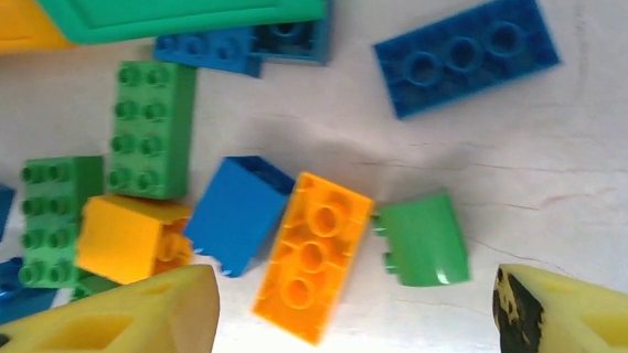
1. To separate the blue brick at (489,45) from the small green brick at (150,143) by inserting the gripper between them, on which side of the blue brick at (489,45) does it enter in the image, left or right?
left
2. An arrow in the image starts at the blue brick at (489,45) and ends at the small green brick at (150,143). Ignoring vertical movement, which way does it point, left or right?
left
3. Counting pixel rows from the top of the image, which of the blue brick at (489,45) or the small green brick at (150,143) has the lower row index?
the blue brick
